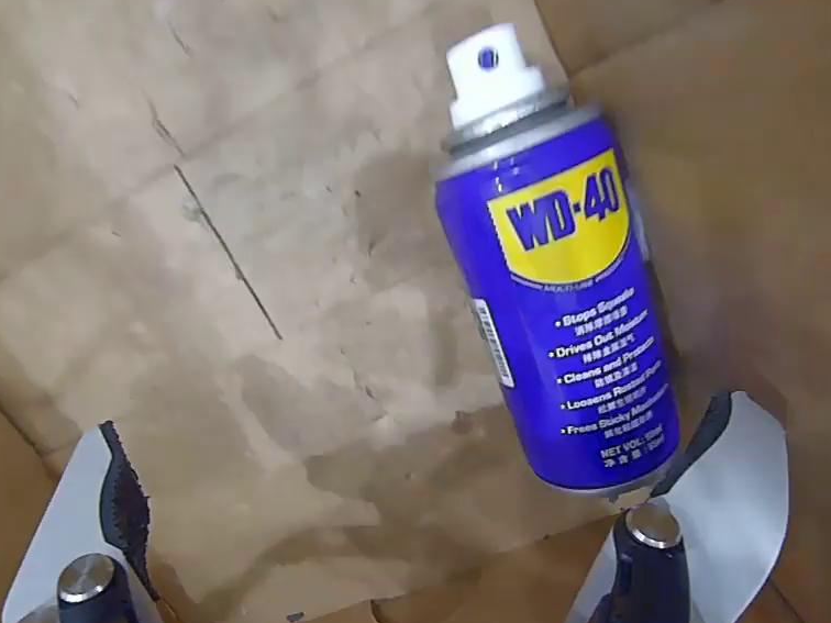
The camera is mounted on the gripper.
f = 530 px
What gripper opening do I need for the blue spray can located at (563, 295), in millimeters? 44 millimeters
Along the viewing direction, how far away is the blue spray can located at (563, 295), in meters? 0.120 meters
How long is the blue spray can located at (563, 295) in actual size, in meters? 0.127 meters
